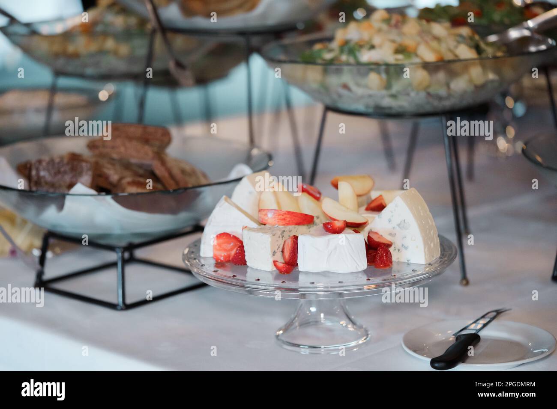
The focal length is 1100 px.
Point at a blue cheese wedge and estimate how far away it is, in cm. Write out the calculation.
Location: (408, 229)
Opposite edges: (393, 198), (426, 263)
Apparent size = √((426 − 393)² + (263 − 198)²) = 73 px
True size ≈ 8.3 cm
Depth = focal length × true size ÷ apparent size = 1100 × 8.3 ÷ 73 = 125.1 cm
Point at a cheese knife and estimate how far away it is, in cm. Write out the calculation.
Location: (464, 342)
Opposite edges: (434, 369), (510, 308)
Apparent size = √((510 − 434)² + (369 − 308)²) = 97 px
True size ≈ 10.8 cm
Depth = focal length × true size ÷ apparent size = 1100 × 10.8 ÷ 97 = 122.5 cm
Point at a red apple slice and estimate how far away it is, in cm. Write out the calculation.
Location: (283, 217)
Opposite edges: (259, 215), (312, 220)
Apparent size = √((312 − 259)² + (220 − 215)²) = 53 px
True size ≈ 6.2 cm
Depth = focal length × true size ÷ apparent size = 1100 × 6.2 ÷ 53 = 128.7 cm
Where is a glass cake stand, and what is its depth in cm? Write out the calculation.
Location: (318, 295)
Opposite edges: (189, 268), (443, 271)
Apparent size = √((443 − 189)² + (271 − 268)²) = 254 px
True size ≈ 28.6 cm
Depth = focal length × true size ÷ apparent size = 1100 × 28.6 ÷ 254 = 123.9 cm
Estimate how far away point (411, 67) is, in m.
1.45
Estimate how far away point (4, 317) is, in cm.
142.6
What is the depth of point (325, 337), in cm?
131.0
